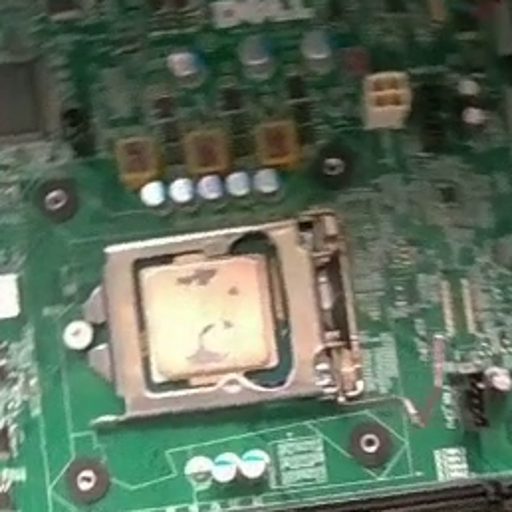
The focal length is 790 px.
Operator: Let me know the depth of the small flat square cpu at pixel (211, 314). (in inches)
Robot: 8.0 in.
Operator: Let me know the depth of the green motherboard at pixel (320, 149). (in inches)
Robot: 8.4 in.
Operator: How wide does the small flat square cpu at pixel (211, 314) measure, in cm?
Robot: 3.4 cm.
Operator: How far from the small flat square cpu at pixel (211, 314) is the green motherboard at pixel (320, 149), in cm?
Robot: 5.5 cm.
